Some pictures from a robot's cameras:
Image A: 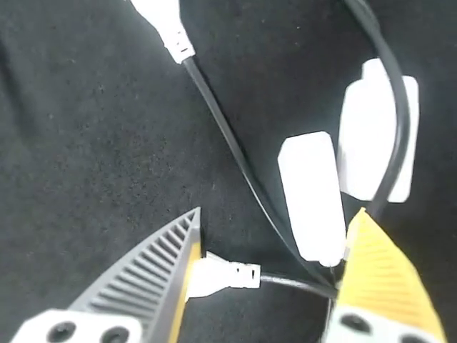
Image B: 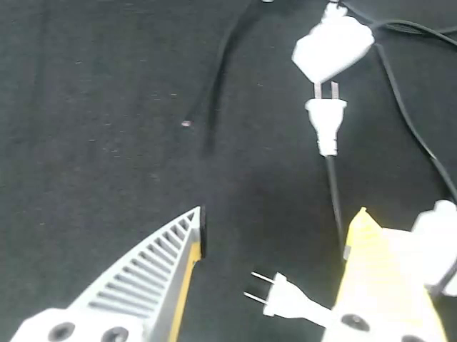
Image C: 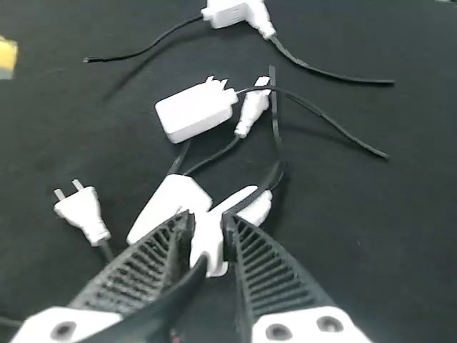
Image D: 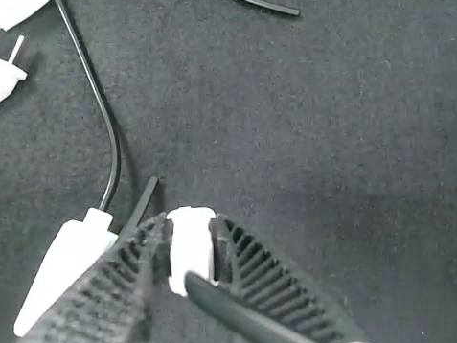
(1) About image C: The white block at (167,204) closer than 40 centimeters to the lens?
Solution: yes
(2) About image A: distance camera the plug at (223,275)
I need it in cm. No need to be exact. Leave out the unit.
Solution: 15
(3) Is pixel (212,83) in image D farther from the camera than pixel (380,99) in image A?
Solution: yes
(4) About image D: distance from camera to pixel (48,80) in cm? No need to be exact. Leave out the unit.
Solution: 22
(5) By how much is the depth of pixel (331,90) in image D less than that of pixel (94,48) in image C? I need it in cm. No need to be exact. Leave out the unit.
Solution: 8
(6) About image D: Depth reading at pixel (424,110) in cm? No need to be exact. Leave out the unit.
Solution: 21
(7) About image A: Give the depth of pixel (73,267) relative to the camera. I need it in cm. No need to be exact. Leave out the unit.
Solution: 16
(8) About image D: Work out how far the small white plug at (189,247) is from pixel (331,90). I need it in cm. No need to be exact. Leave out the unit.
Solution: 13
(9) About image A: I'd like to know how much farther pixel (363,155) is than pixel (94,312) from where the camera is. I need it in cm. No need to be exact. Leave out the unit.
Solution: 5
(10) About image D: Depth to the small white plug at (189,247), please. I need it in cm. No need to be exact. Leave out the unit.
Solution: 12
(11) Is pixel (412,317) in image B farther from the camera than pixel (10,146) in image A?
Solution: no
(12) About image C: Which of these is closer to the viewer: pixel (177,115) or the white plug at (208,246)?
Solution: white plug at (208,246)
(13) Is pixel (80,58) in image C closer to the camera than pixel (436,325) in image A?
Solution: no
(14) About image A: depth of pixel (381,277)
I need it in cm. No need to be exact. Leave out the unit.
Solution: 8
